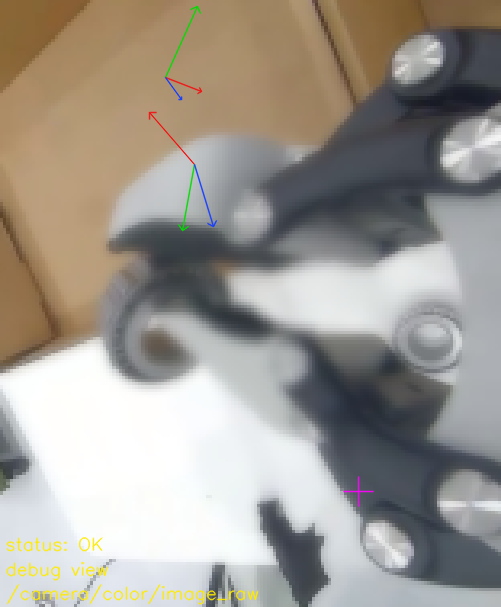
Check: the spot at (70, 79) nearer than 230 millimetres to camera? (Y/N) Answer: N
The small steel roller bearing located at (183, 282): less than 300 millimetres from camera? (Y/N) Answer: Y
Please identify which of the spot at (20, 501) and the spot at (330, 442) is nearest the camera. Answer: The spot at (330, 442) is closest.
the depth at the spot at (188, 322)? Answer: Approximately 113 millimetres.
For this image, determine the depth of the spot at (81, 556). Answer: Looks like 1476 millimetres.
